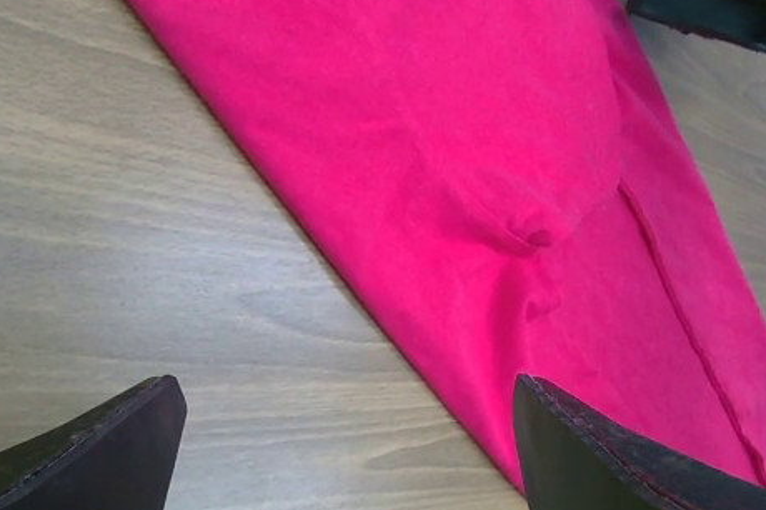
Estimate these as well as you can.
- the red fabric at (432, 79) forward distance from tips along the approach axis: 188 millimetres
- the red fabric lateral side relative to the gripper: right
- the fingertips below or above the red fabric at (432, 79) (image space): below
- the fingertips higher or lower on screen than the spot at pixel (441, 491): higher
